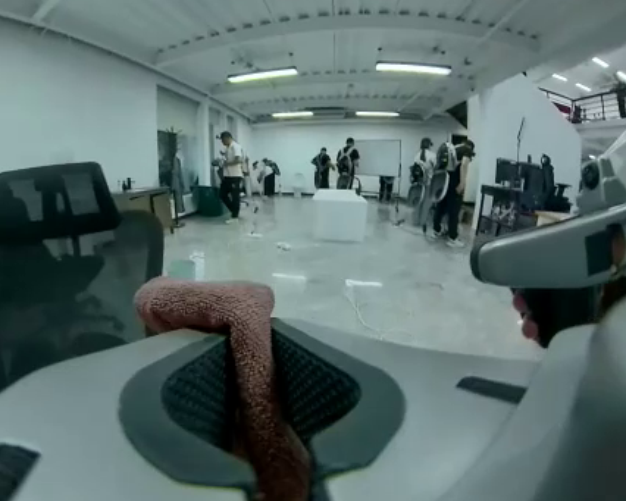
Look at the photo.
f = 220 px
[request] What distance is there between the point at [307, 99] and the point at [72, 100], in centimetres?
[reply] 473.3
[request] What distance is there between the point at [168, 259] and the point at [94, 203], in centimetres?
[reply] 220.9
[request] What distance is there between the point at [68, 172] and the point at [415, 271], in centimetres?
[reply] 267.1
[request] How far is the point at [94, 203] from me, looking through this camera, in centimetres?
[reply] 31.3
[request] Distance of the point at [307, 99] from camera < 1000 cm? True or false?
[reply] true
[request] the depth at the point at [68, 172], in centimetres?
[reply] 27.2
